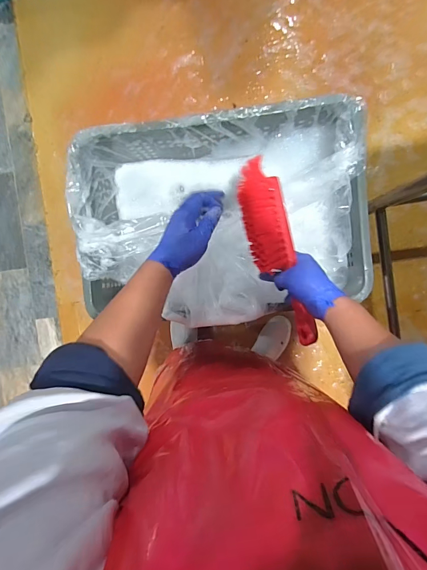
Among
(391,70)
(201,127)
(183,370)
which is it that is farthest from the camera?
(391,70)

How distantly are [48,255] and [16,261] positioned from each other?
0.431 ft

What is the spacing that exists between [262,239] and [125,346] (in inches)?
9.69

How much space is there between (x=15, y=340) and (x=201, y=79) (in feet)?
4.21

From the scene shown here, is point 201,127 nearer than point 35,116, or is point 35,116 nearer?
point 201,127

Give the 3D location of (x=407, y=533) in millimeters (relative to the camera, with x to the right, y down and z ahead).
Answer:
(123, 158, 217)

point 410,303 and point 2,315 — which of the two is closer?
point 410,303

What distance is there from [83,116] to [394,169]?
1.20m

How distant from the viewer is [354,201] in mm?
598

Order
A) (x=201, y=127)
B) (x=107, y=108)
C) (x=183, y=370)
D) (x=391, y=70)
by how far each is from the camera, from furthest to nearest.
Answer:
(x=107, y=108) > (x=391, y=70) > (x=183, y=370) > (x=201, y=127)

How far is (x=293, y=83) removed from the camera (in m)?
1.28

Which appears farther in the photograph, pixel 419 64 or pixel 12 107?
pixel 12 107

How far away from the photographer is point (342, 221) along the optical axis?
655mm

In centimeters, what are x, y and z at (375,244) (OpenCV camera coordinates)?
(50.4, -12.7, 106.8)

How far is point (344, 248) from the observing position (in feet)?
2.14

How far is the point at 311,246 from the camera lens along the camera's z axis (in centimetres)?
65.6

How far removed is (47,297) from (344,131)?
128.3 cm

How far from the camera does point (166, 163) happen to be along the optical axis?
2.555ft

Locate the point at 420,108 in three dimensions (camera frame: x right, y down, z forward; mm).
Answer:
(756, -643, 1253)

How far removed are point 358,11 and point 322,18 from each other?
122 mm

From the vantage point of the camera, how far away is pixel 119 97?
4.349 ft

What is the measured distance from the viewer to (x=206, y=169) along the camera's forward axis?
75.9cm

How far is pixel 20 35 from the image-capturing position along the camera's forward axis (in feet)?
4.58
